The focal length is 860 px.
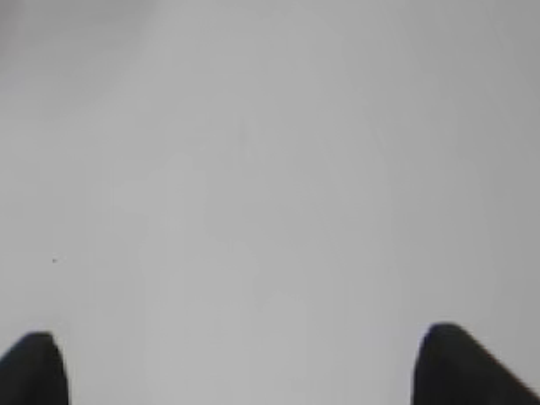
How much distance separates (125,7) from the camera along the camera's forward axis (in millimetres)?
503

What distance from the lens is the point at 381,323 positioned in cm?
36.5

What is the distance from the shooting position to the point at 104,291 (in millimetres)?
379

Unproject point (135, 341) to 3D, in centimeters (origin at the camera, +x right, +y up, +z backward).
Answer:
(-5.7, -5.9, -36.3)

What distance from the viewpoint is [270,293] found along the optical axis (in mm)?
376

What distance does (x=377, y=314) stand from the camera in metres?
0.368

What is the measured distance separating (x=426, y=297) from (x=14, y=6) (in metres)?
0.299

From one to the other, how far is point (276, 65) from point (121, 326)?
0.576 feet

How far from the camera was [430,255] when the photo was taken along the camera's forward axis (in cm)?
38.7

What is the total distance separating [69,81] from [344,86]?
148mm

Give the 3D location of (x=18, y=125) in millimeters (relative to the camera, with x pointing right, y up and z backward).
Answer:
(-130, 40, -443)

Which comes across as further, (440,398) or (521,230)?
(521,230)

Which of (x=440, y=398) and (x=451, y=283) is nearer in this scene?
(x=440, y=398)

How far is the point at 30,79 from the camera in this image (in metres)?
0.465

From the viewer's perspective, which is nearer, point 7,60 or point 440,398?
point 440,398

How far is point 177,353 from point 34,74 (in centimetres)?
19.4

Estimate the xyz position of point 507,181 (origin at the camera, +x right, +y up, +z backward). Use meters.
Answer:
(0.113, 0.010, -0.413)

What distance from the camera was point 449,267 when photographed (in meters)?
0.383

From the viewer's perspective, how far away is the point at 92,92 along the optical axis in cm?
45.8

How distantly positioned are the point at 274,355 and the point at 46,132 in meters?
0.174

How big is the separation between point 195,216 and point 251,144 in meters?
0.052
